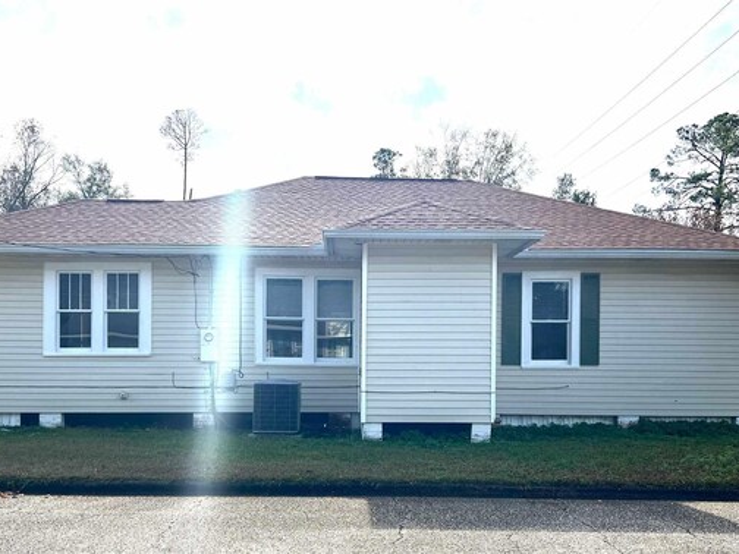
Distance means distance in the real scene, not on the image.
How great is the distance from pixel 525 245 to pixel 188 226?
5.41 meters

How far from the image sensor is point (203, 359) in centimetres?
905

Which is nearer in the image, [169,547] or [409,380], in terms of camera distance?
[169,547]

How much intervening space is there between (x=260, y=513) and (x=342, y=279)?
4.64 m

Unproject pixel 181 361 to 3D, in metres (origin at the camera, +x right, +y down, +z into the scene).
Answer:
(-2.90, 1.30, 9.13)

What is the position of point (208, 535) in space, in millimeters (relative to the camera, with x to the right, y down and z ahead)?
(-1282, 2064, 4748)

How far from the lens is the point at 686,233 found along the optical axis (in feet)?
33.0

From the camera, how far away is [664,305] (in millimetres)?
9536

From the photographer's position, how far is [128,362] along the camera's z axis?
908cm

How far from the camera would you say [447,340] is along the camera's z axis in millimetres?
7948

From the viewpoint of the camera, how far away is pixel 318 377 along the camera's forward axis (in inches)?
365

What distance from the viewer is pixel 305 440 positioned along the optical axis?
26.7 feet

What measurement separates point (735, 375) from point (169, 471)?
8.49 meters

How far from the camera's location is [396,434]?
8.36 m

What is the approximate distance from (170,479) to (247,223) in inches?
200

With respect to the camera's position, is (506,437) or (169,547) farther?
(506,437)

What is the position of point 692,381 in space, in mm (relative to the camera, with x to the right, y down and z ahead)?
(5012, 1627, 9554)

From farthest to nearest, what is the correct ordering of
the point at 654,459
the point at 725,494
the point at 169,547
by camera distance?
1. the point at 654,459
2. the point at 725,494
3. the point at 169,547

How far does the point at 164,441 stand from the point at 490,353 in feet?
14.6

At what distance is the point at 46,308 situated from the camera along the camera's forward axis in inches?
354

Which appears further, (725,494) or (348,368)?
(348,368)

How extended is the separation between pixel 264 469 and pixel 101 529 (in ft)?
6.13

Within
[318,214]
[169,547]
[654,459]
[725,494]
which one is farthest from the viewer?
[318,214]
